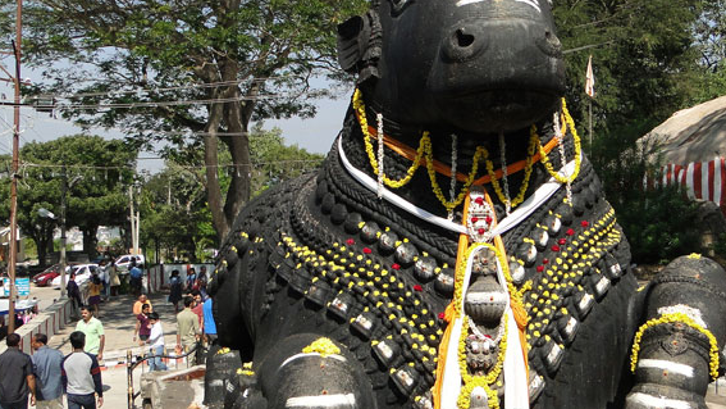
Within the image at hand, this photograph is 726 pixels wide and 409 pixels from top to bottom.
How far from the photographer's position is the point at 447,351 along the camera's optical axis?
11.3 ft

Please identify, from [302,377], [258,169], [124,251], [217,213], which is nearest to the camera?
[302,377]

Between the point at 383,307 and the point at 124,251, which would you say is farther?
the point at 124,251

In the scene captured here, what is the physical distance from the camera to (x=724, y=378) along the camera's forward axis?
8928 millimetres

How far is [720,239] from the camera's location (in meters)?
13.2

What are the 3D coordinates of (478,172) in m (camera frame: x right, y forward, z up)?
(0.57, 3.76, 0.16)

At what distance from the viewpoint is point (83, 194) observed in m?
43.4

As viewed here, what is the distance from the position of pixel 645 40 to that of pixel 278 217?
23.8 meters

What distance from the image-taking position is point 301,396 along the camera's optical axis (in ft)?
10.5

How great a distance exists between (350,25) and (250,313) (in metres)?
1.76

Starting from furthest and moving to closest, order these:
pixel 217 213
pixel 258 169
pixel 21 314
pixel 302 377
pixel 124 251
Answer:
pixel 124 251 → pixel 258 169 → pixel 21 314 → pixel 217 213 → pixel 302 377

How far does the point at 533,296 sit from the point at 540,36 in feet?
4.07

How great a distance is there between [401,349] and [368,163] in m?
0.99

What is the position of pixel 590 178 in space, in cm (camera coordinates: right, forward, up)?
(125, 415, 14)

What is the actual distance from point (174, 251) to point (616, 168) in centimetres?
3980

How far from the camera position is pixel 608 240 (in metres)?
4.07

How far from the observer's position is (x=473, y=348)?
346 cm

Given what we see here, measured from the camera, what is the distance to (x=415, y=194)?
3838 mm

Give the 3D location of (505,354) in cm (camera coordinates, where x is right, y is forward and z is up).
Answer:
(65, 347, -68)

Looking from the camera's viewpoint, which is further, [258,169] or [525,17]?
[258,169]

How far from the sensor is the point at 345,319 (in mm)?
3710

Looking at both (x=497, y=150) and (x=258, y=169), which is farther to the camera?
(x=258, y=169)

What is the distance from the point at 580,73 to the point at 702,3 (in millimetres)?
8670
